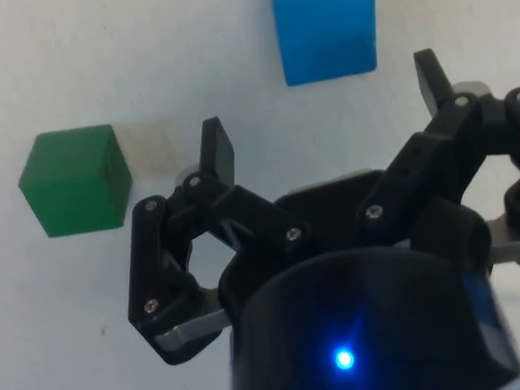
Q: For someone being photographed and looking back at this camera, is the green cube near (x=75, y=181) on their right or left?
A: Right.
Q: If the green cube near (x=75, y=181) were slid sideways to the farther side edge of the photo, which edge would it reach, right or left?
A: Right.
